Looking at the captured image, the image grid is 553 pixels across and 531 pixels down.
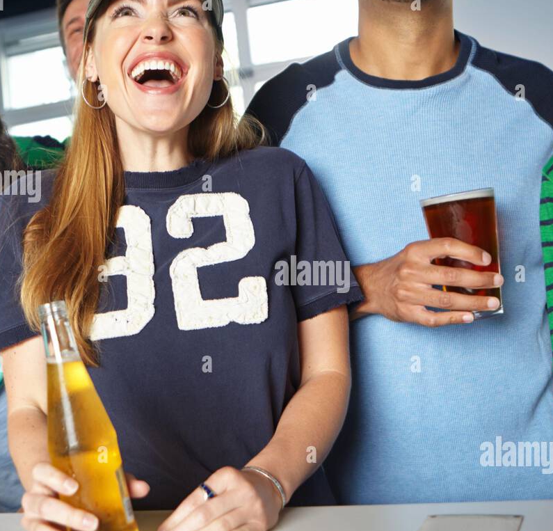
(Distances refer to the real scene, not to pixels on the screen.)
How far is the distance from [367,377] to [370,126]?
506 mm

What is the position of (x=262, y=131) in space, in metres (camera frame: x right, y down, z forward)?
(-0.03, -0.27, 1.80)

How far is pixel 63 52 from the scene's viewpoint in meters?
2.63

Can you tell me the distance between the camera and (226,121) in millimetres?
1654

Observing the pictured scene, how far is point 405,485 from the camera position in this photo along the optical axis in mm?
1716

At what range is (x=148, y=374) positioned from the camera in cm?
143

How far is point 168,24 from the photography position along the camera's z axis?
150 cm

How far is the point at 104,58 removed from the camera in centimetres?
150

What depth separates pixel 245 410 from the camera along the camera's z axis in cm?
145

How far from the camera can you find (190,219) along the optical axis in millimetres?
1516

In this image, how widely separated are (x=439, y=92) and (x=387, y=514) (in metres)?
1.00

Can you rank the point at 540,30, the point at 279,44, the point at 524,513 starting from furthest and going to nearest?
the point at 279,44
the point at 540,30
the point at 524,513

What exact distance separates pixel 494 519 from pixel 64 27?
80.4 inches

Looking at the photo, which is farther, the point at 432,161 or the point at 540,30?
the point at 540,30

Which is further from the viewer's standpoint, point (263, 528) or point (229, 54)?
point (229, 54)

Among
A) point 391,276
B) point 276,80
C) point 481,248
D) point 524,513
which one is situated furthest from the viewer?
point 276,80

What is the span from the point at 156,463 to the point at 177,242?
0.37m

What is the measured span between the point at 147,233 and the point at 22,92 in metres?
6.37

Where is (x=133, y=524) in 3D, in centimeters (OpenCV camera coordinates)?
(-16, 29, 100)

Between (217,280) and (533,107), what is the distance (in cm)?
78

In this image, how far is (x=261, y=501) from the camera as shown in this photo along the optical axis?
1.04 meters

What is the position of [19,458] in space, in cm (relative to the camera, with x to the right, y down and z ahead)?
(-37, 28, 127)

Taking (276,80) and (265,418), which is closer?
(265,418)
